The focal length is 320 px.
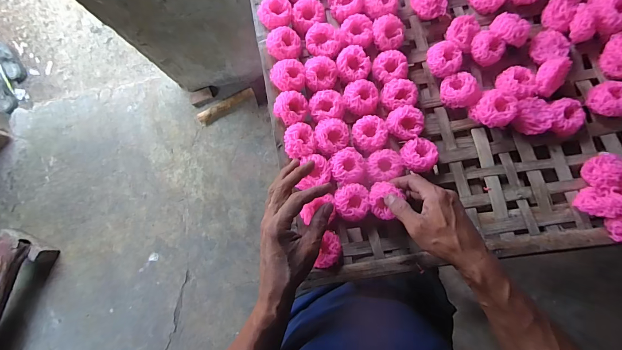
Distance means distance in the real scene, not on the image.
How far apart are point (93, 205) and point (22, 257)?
31.7 cm

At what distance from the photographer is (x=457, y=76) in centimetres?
48.0

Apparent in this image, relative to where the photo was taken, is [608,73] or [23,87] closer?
[608,73]

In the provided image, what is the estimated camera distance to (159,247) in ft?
4.606

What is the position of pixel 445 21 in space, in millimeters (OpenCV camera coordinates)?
(213, -242, 505)

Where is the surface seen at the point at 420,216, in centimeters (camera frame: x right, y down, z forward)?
(13.2, 5.0, 38.7)

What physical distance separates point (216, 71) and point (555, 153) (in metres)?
1.225

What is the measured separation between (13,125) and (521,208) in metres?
2.002

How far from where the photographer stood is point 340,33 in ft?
1.609

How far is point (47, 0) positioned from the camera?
59.43 inches

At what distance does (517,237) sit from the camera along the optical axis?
1.462 ft

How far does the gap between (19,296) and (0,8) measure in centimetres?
137.4

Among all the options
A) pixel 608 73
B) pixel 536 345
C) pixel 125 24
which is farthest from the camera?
pixel 125 24

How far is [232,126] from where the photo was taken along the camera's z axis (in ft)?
4.622

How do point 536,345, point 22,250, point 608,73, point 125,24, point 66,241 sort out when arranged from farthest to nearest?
point 66,241, point 22,250, point 125,24, point 608,73, point 536,345

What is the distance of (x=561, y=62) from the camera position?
1.460ft

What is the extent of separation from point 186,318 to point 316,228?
1.254 meters

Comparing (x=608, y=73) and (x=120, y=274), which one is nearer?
(x=608, y=73)

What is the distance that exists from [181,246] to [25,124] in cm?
96.4

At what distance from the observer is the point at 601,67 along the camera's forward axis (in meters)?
0.471

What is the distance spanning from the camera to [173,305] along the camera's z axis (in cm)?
138.5

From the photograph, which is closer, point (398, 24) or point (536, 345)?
point (536, 345)

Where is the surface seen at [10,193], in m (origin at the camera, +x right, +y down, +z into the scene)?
(-1.413, 0.087, 1.507)
